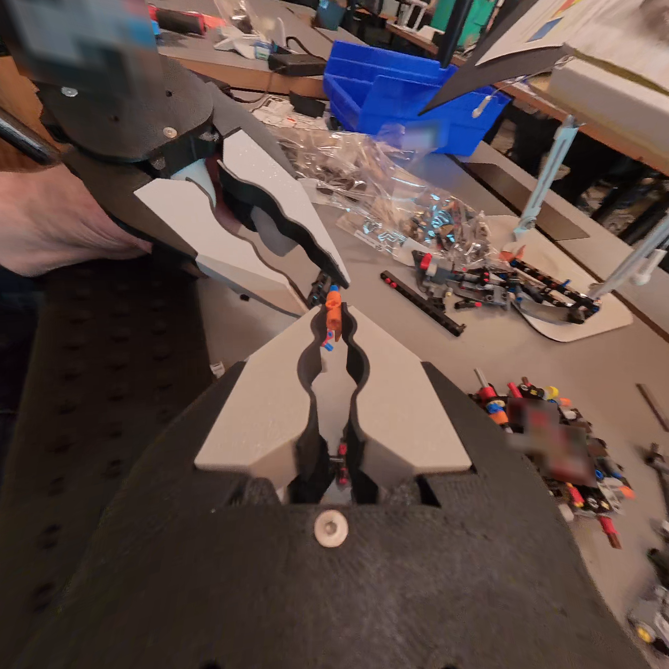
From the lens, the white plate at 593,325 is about 32 cm away.
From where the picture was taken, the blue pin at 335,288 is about 15 cm away.
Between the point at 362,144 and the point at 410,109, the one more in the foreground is the point at 362,144.
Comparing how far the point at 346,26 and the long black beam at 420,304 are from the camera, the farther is the point at 346,26.
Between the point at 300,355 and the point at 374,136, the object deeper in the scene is the point at 374,136.
